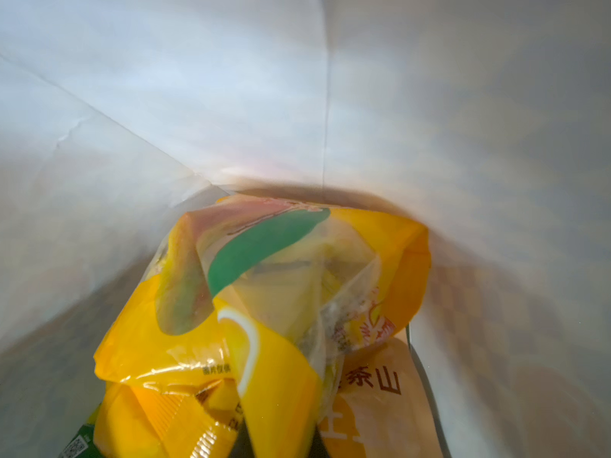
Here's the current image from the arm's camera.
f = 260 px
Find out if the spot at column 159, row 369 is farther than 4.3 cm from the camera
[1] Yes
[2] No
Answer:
[1] Yes
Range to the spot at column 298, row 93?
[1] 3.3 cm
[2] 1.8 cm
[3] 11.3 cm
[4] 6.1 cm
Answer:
[4] 6.1 cm
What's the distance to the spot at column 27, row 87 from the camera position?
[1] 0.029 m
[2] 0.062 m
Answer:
[2] 0.062 m
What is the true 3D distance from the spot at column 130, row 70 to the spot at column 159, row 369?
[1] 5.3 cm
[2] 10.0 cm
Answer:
[2] 10.0 cm
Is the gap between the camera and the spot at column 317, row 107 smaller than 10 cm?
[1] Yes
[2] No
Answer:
[1] Yes
